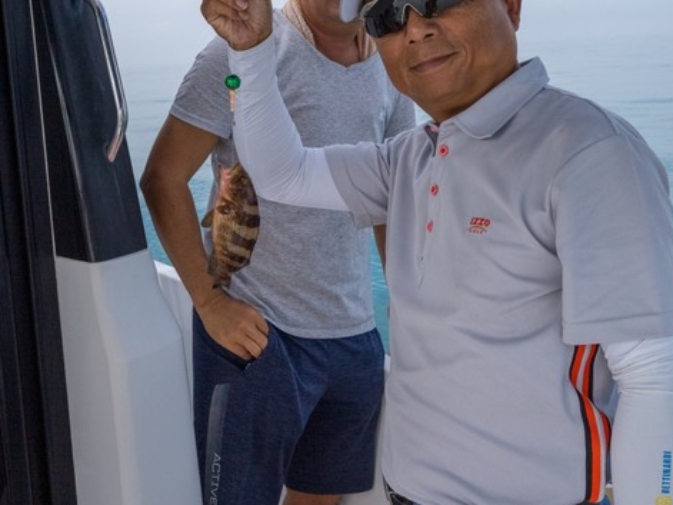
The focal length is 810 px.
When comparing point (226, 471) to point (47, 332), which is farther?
point (226, 471)

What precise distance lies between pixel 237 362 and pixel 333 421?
0.96ft

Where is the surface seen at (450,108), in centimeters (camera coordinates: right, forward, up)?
(16, 111, 20)

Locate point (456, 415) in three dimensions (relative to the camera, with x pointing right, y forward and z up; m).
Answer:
(0.15, 1.05, -0.21)

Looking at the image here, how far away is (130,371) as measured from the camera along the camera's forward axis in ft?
4.09

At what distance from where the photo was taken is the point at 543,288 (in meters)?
0.99

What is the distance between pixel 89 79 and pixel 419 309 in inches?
23.4

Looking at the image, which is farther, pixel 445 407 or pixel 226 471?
pixel 226 471

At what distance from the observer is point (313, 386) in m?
1.66

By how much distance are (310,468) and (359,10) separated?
3.52ft

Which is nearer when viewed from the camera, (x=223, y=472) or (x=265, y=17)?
(x=265, y=17)

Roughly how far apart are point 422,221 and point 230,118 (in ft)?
1.85

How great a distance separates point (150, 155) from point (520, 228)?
0.86 meters

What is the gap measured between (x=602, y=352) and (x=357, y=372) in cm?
78

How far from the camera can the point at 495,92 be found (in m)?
1.05

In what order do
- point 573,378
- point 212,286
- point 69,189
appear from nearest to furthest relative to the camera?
point 573,378 < point 69,189 < point 212,286

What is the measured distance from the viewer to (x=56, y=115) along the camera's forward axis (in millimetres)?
1188

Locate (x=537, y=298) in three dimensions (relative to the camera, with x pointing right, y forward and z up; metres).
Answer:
(0.25, 1.00, -0.06)

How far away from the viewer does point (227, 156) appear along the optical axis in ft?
5.37

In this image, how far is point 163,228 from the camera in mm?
1599

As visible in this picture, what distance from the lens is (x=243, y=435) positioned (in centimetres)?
162

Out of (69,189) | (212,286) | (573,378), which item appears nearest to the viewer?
(573,378)

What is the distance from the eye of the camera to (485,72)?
3.50 ft
